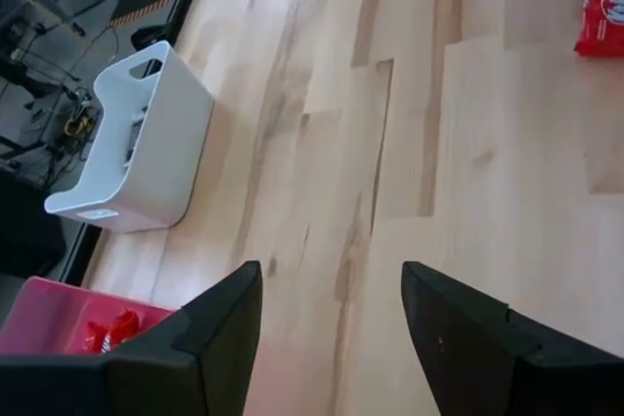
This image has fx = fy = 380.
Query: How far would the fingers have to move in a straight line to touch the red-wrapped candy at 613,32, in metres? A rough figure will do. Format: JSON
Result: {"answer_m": 0.26}
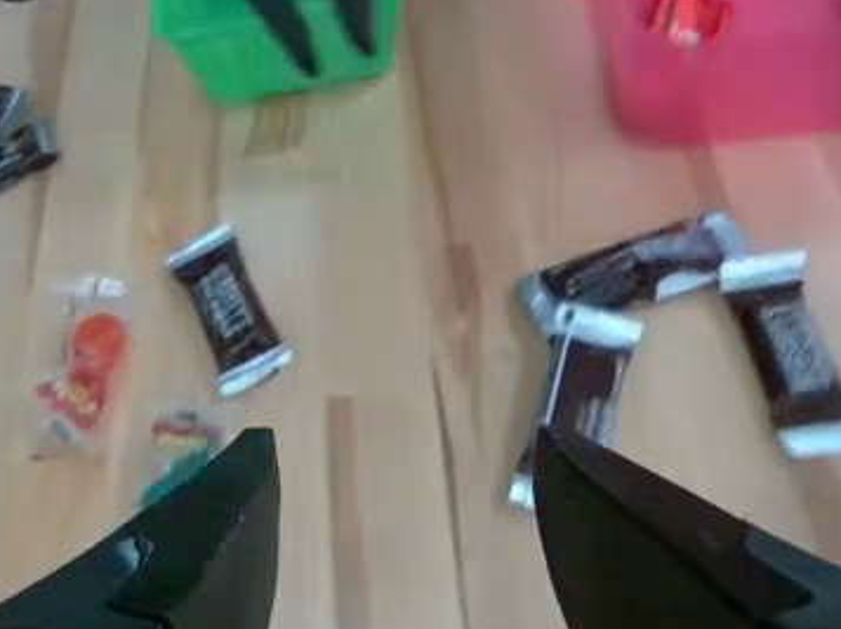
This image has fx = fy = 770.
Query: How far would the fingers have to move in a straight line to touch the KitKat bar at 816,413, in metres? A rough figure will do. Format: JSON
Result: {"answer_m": 0.22}
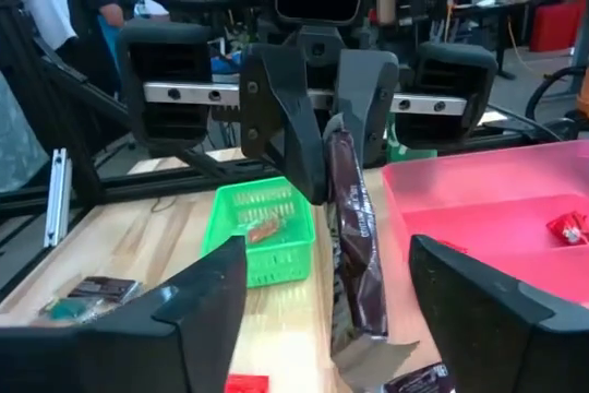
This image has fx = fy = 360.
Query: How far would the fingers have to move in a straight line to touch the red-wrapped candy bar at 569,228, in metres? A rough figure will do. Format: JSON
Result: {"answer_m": 0.35}
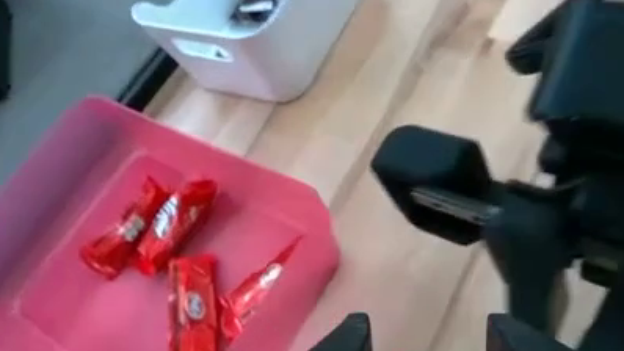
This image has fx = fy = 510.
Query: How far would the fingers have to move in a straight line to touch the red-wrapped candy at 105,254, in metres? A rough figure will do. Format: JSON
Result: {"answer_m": 0.36}
